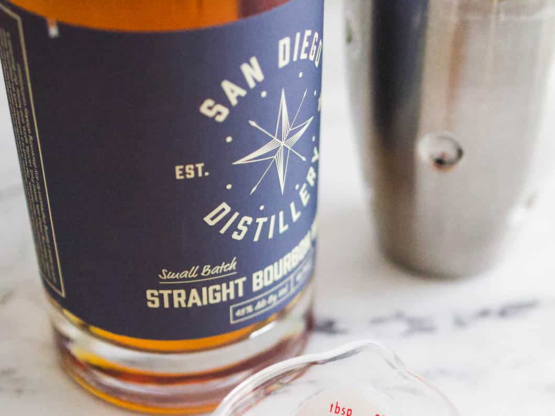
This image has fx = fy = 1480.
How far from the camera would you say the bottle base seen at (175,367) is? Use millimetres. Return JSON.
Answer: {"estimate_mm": 402}
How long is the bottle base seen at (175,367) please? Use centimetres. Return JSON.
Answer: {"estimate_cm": 6.5}
